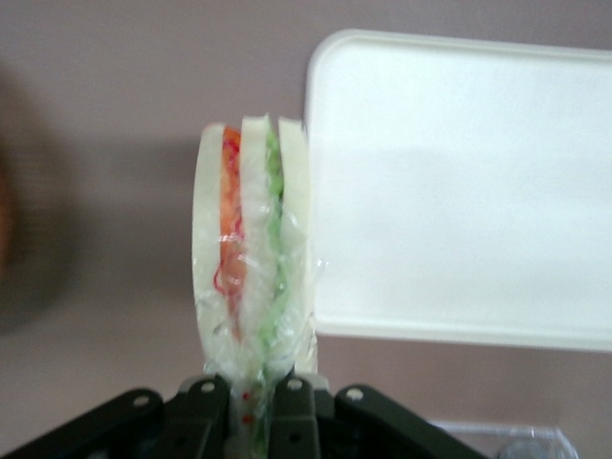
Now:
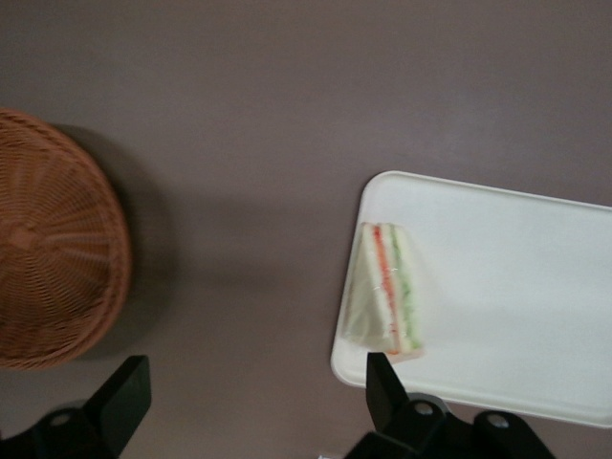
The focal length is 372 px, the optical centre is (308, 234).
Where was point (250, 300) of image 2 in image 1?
[181, 240]
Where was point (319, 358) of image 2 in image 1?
hidden
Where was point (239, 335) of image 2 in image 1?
[176, 284]
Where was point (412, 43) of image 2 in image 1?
out of view
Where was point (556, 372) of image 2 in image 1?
[573, 289]
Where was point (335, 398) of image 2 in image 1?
hidden
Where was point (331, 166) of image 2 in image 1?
[262, 39]
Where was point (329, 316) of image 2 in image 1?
hidden
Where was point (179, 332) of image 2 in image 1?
[99, 288]
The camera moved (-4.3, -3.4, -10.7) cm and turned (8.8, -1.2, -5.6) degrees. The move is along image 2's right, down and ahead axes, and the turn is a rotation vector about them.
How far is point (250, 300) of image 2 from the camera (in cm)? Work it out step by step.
Same point in image 1: (181, 240)
Lens distortion: small
Corrected for the turn = (181, 240) rotated by (-8.8, 1.2, 5.6) degrees = (185, 285)
Shift in x = 185 - 250 = -65 px
Pixels from centre = 185 - 308 = -123 px
Depth = (focal length * move right - pixels from centre * move ahead) / shift = (372 * (-4.3) - (-123) * (-10.7)) / (-65) = (-1599.6 - 1316.1) / (-65) = -2915.7 / (-65) = 44.9 cm
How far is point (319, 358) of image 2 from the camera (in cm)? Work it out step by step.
Same point in image 1: hidden, so can't triangulate
Estimated depth: about 46.3 cm
